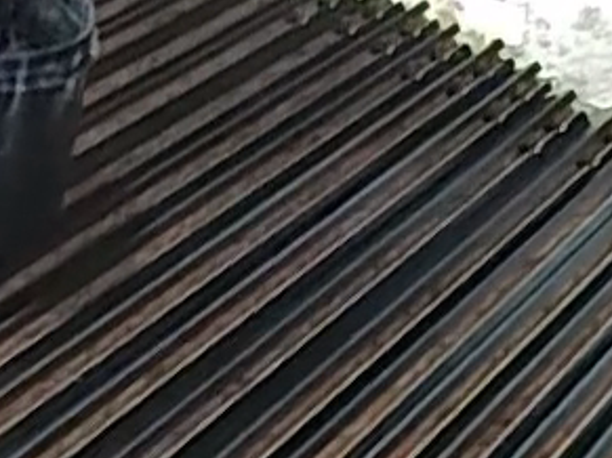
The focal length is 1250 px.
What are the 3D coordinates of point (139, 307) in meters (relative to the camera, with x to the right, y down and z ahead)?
(-0.058, 0.028, 0.445)

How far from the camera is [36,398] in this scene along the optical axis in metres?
0.42

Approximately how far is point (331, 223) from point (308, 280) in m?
0.03

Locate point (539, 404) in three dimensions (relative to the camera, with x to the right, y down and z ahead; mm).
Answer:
(80, 60, 424)

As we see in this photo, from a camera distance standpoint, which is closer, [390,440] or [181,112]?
[390,440]

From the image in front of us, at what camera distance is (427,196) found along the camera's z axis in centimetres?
49.6

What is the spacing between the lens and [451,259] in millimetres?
465

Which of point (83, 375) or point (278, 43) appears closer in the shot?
point (83, 375)

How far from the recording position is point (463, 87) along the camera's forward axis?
0.54 metres

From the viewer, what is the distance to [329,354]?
438mm

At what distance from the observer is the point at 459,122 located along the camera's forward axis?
1.714ft

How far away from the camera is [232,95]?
54.4cm

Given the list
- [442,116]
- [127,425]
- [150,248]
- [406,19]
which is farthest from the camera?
[406,19]

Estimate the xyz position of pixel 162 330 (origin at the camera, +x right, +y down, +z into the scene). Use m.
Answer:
(-0.049, 0.035, 0.439)

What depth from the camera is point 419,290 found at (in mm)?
454

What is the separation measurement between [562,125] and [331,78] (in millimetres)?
104

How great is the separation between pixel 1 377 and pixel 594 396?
20.0cm

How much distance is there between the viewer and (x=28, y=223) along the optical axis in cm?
45.7

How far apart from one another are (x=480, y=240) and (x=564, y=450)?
0.10 metres

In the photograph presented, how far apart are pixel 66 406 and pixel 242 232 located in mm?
101

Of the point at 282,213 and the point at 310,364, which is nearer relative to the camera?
the point at 310,364

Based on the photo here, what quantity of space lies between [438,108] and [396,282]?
103 millimetres

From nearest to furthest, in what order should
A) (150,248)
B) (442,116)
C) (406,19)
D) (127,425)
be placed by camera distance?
(127,425)
(150,248)
(442,116)
(406,19)
